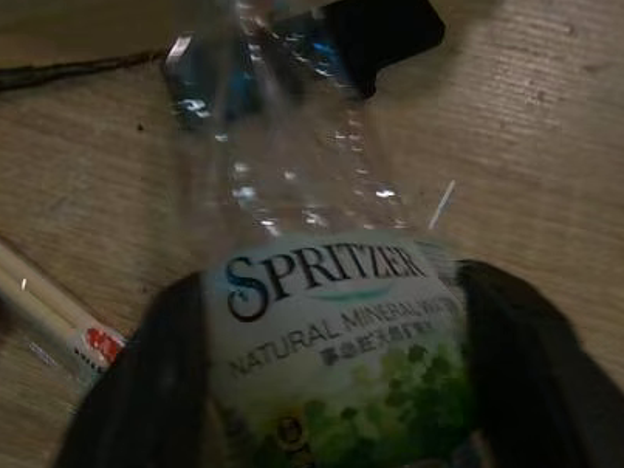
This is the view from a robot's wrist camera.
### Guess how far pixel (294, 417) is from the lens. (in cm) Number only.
8.7

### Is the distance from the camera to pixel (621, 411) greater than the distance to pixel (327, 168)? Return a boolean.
false

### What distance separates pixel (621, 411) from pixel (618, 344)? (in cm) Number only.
6.5

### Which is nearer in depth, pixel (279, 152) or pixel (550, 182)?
pixel (279, 152)

